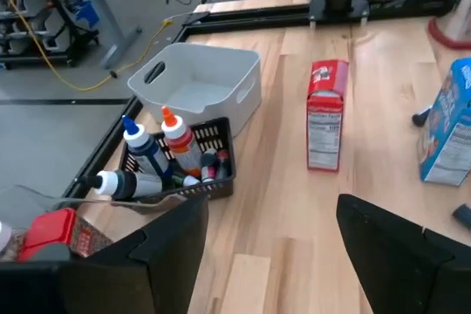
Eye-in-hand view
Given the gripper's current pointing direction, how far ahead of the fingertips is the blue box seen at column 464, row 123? 162 millimeters or so.
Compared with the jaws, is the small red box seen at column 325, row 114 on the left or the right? Looks like right.
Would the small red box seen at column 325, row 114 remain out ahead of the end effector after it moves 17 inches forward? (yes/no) no
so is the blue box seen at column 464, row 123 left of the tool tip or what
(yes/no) no
